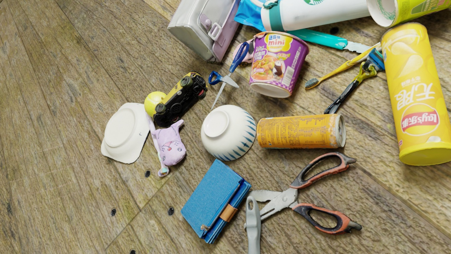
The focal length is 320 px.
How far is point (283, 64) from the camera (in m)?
0.578
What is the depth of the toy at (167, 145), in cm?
73.2
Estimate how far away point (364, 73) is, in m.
0.559
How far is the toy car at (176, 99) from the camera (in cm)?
75.3
